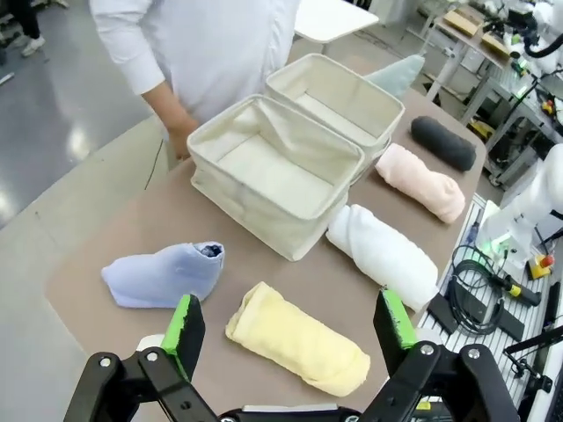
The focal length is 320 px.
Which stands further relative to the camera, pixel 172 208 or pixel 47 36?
pixel 47 36

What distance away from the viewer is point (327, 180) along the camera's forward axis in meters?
0.70

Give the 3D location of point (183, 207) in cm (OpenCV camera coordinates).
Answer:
(-19.2, -1.5, 61.1)

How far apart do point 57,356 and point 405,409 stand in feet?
5.25

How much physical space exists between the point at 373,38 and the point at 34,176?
3777mm

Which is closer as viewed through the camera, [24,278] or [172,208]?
[172,208]

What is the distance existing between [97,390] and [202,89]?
72.0 centimetres

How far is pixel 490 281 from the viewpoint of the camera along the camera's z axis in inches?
31.79

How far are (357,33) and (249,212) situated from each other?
369.3 cm

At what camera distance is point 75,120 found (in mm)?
1818

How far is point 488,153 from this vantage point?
84.88 inches

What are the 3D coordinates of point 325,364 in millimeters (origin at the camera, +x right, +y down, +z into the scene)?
(67, 226, 442)

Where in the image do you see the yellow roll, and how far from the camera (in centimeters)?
(296,338), 45.7 centimeters

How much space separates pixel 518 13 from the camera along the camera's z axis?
53.1 cm

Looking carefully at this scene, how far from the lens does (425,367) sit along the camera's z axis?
0.274 feet

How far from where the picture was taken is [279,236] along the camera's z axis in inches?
21.93

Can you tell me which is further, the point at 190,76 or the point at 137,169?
the point at 137,169

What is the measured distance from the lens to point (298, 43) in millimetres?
2884
